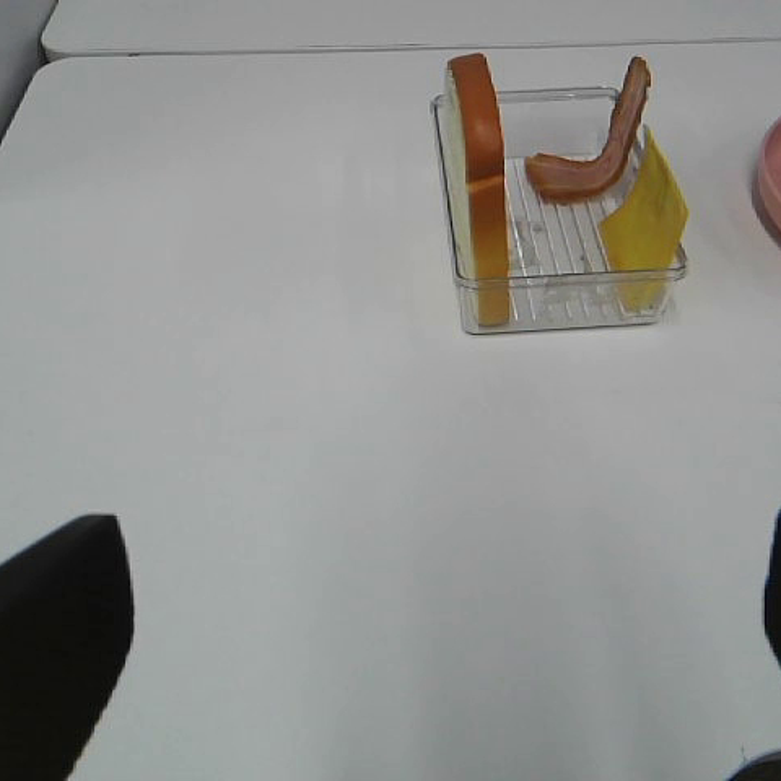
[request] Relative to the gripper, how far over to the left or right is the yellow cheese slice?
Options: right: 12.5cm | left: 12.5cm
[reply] right: 12.5cm
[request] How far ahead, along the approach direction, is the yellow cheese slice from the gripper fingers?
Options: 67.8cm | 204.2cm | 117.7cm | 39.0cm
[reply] 39.0cm
